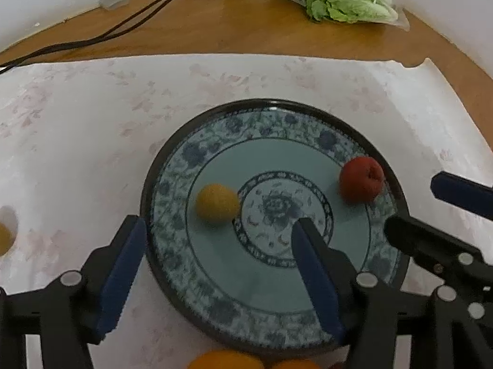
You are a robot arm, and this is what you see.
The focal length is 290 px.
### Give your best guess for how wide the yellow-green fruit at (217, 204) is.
1.0 inches

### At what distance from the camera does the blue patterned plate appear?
5.9 inches

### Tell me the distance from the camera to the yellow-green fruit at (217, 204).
6.2 inches

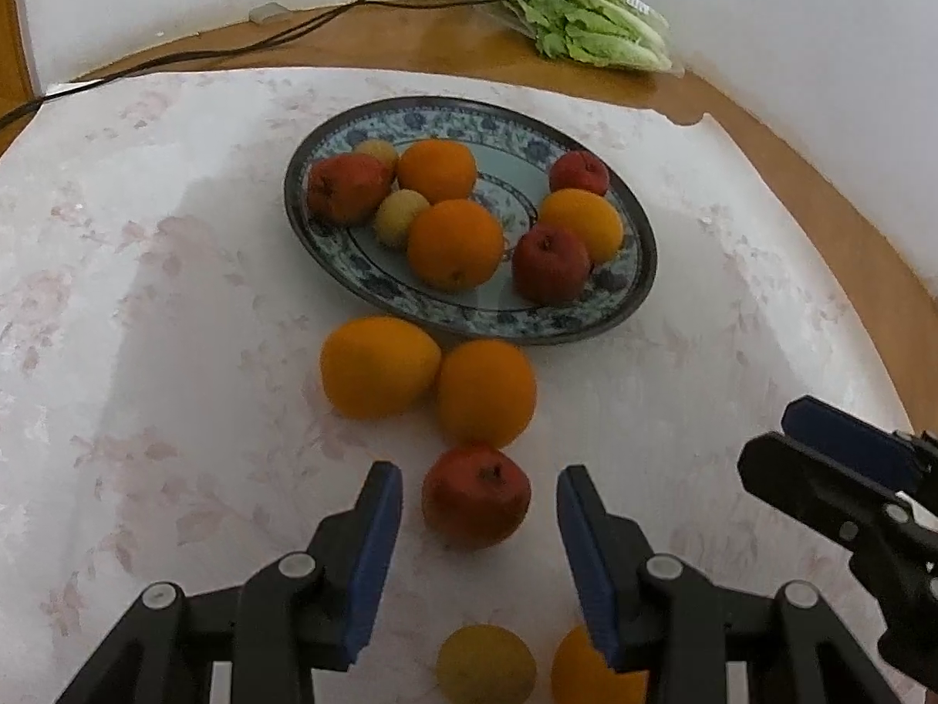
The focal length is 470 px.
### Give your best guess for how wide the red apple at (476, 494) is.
1.1 inches

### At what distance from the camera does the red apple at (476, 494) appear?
4.7 inches

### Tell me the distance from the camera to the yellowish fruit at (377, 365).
5.3 inches

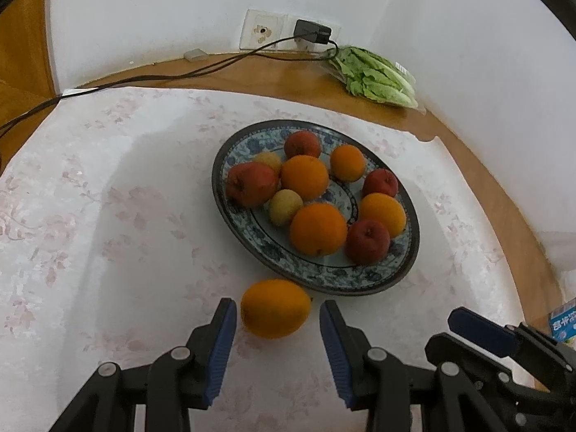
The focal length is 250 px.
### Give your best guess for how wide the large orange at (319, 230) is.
1.4 inches

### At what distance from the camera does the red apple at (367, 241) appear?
6.1 inches

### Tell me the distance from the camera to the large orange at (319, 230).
5.7 inches

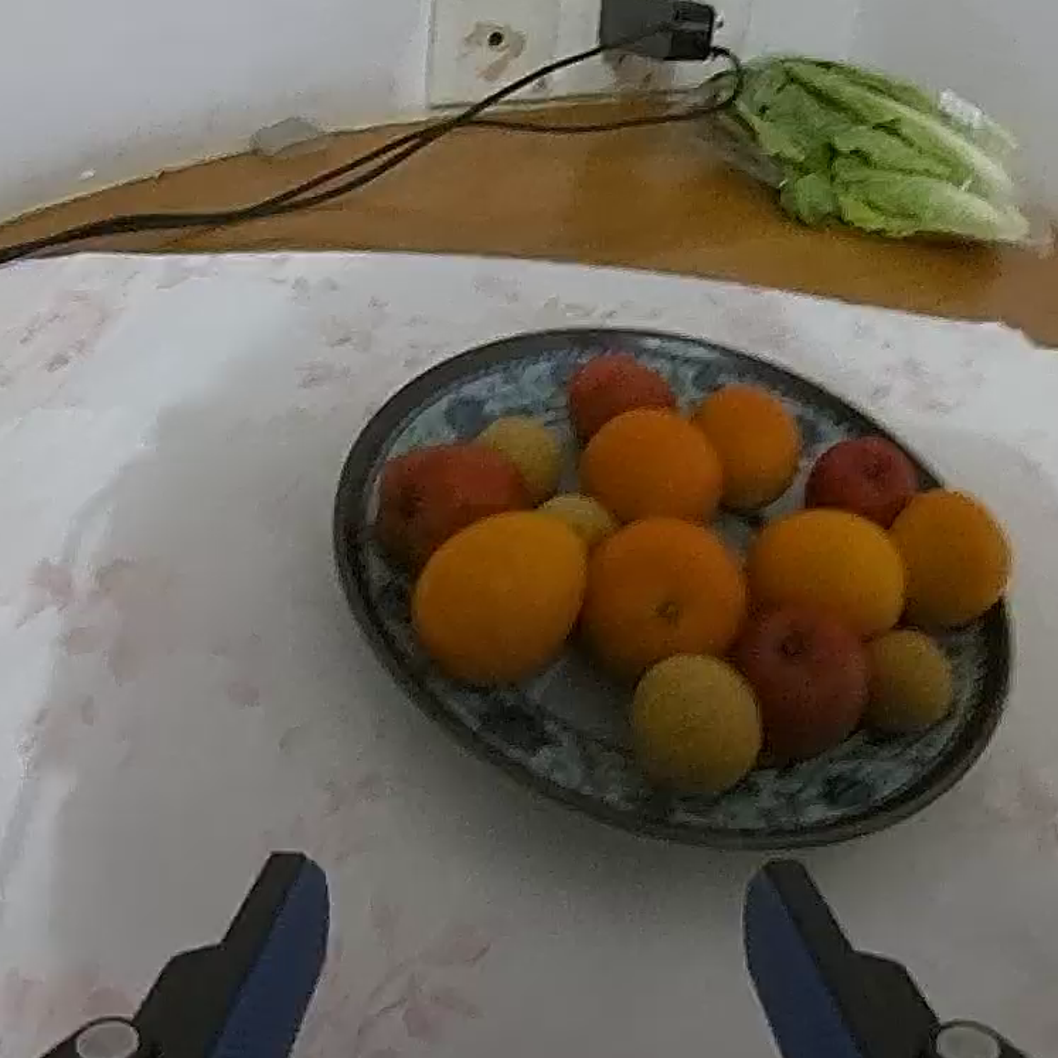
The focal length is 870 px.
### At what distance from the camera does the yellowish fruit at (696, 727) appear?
6.3 inches

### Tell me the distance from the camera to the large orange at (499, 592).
6.6 inches

